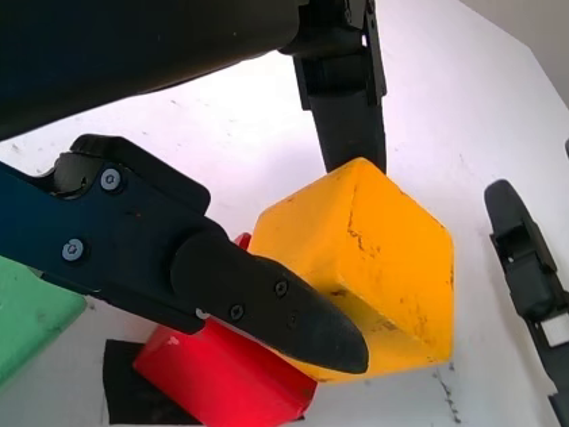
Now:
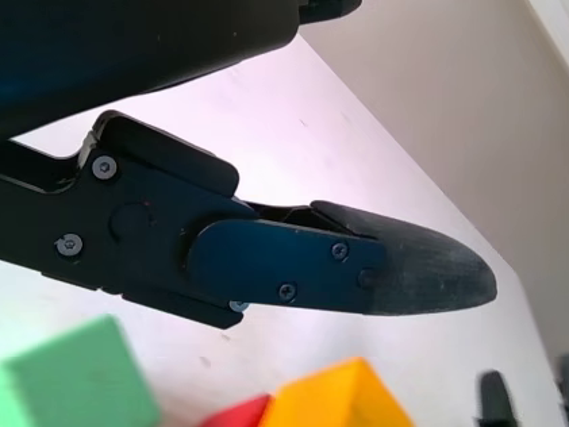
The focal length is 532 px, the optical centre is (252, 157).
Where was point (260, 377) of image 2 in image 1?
[250, 219]
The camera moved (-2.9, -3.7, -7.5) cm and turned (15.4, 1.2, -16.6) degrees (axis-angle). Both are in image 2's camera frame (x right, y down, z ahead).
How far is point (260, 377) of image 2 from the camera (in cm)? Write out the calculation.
Same point in image 1: (250, 219)
Lens distortion: small
With the camera's turn undone = (250, 219) rotated by (-15.4, -1.2, 16.6) degrees = (198, 365)
Parallax in x = 198 - 260 = -62 px
Pixels from centre = 198 - 252 = -54 px
Depth = (focal length * move right - pixels from centre * move ahead) / parallax = (532 * (-2.9) - (-54) * (-7.5)) / (-62) = (-1542.8 - 405) / (-62) = -1947.8 / (-62) = 31.4 cm
